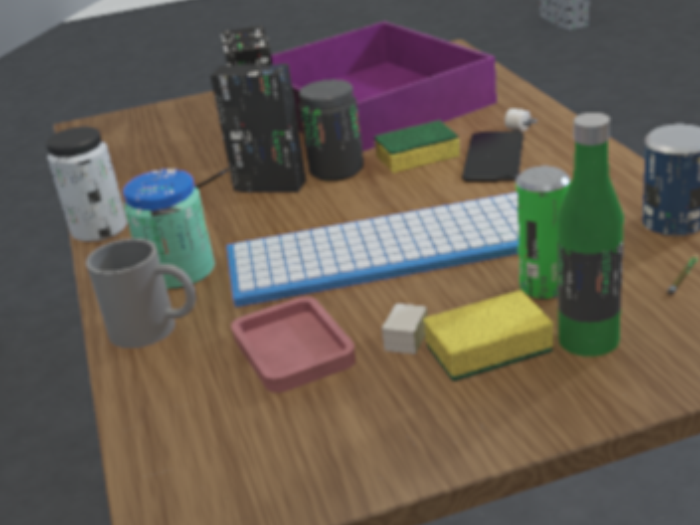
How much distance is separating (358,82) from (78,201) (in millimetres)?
610

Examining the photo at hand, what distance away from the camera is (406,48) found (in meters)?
1.69

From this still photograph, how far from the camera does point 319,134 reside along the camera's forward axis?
4.324 feet

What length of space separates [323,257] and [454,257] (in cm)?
15.2

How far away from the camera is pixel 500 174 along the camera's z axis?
4.252 feet

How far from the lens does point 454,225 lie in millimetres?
1167

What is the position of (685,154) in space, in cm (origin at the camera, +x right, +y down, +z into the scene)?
(36.4, -11.8, 105.9)

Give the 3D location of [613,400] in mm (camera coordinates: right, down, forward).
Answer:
(239, 125, 875)

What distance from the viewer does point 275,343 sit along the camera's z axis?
1019 mm

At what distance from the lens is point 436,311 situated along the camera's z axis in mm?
1040

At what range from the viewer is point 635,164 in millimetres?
1293

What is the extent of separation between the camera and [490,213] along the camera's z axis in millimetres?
1182

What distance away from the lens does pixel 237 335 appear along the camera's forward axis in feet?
3.33

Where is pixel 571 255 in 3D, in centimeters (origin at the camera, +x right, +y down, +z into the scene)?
(20.3, -0.7, 89.1)

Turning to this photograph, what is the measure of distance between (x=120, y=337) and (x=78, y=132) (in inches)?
13.14
